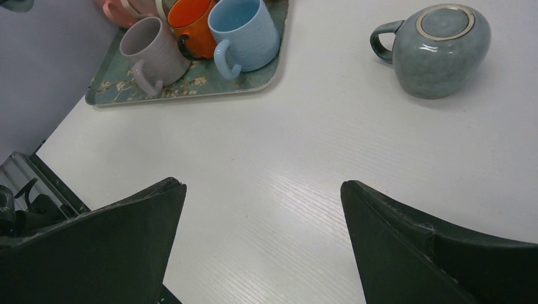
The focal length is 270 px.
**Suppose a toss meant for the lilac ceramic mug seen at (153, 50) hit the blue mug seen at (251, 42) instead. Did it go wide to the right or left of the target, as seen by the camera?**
Right

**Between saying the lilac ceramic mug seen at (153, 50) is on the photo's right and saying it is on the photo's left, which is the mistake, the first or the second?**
The first

